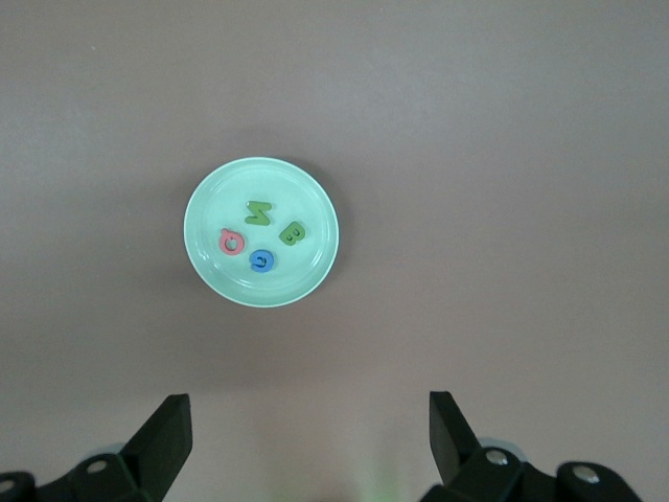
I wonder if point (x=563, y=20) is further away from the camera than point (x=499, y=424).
Nope
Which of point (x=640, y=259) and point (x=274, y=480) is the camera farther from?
My answer is point (x=274, y=480).
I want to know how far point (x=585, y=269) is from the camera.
It's about 56.8 cm away.
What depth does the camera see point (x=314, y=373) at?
The depth is 60.6 cm.
